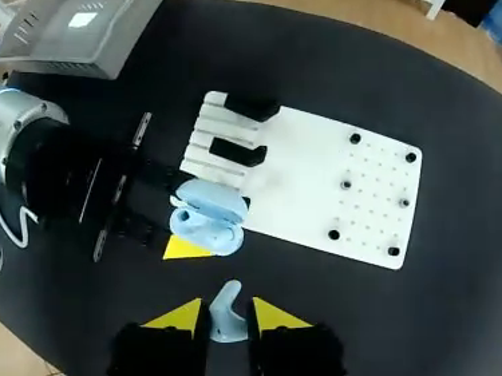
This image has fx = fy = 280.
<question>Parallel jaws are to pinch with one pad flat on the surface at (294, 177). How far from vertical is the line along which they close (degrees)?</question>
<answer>1 deg</answer>
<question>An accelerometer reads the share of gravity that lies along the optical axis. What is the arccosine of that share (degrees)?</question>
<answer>11 deg</answer>
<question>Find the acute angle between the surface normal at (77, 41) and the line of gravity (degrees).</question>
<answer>2 deg</answer>
